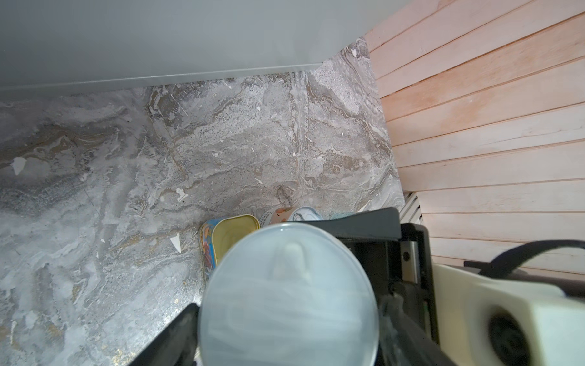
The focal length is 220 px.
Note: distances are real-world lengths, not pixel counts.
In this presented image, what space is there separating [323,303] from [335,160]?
1.138 ft

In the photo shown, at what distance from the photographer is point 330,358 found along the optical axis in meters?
0.088

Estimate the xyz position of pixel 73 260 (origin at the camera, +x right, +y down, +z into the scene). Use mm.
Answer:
(-186, 61, 179)

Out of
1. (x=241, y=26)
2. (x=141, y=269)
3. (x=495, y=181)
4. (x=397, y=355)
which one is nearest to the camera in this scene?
(x=397, y=355)

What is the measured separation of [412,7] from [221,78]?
51.0cm

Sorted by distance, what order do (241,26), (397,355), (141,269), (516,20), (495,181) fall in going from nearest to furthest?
(397,355), (241,26), (141,269), (516,20), (495,181)

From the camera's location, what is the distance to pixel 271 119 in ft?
1.076

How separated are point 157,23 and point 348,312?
0.653ft

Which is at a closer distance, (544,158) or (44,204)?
(44,204)

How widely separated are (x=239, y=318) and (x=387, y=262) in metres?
0.111

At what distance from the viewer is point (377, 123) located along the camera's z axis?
541 millimetres

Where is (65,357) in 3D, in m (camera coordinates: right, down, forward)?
(-0.186, 0.133, 0.170)

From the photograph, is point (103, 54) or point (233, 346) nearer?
point (233, 346)

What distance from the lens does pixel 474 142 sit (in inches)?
20.91

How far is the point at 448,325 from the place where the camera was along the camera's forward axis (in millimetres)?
123

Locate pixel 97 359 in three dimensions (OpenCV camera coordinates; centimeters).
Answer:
(-17.0, 14.4, 18.2)

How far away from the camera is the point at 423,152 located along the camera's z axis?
610 millimetres

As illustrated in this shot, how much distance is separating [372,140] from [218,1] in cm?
44.1

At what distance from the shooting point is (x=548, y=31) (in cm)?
40.9

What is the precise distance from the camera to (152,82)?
22.3 cm

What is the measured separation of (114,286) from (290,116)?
294 millimetres

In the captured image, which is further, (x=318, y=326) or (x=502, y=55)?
(x=502, y=55)

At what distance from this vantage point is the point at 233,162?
0.924 feet
